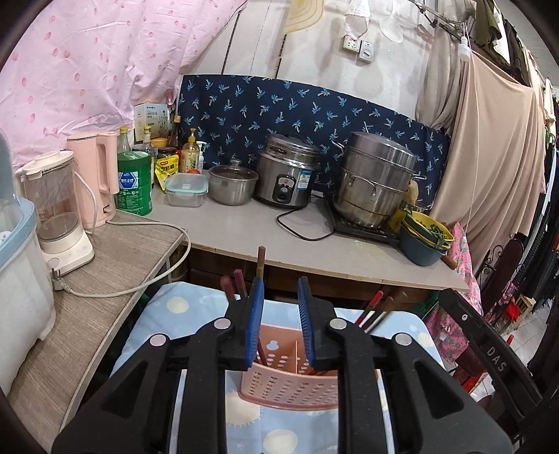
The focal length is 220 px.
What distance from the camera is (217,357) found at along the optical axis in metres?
0.06

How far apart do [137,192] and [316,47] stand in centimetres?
106.4

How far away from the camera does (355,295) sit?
0.73 meters

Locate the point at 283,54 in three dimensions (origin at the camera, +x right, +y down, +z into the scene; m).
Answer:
(0.015, -0.879, 0.841)

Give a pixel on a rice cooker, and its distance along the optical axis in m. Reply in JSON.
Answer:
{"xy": [288, 175], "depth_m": 0.753}

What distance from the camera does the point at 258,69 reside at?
2.899 feet

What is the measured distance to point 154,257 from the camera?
399 millimetres

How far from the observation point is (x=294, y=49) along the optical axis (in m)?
0.82

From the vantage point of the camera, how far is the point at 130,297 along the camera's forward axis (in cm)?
29.5

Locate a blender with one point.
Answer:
(59, 210)

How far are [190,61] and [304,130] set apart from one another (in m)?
0.68

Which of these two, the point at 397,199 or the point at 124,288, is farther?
the point at 397,199

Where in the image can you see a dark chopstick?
[260, 265]

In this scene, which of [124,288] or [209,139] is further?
[209,139]

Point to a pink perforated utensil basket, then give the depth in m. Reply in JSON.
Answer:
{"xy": [290, 388], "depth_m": 0.208}

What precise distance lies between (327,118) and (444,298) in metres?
0.94

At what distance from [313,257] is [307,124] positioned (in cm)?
64.8

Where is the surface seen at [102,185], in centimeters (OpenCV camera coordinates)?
(-44.1, -10.1, 39.2)

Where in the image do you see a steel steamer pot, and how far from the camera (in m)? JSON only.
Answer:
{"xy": [376, 178], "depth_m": 0.650}

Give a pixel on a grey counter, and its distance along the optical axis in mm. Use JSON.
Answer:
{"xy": [314, 251], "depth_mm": 618}

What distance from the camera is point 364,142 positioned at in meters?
0.64

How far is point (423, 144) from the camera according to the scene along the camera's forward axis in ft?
2.86

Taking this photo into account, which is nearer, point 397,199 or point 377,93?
point 397,199
